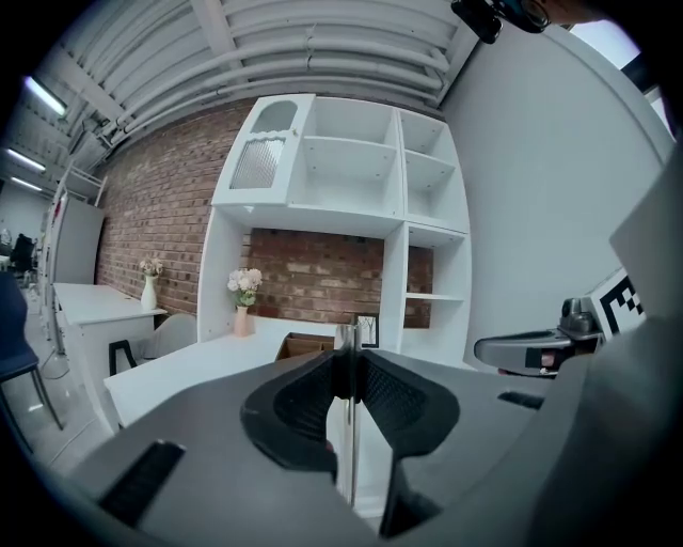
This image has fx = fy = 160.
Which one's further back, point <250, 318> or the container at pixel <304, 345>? Point <250, 318>.
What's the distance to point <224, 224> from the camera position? Around 55.6 cm.
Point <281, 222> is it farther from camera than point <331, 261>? No.
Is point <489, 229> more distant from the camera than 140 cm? No.
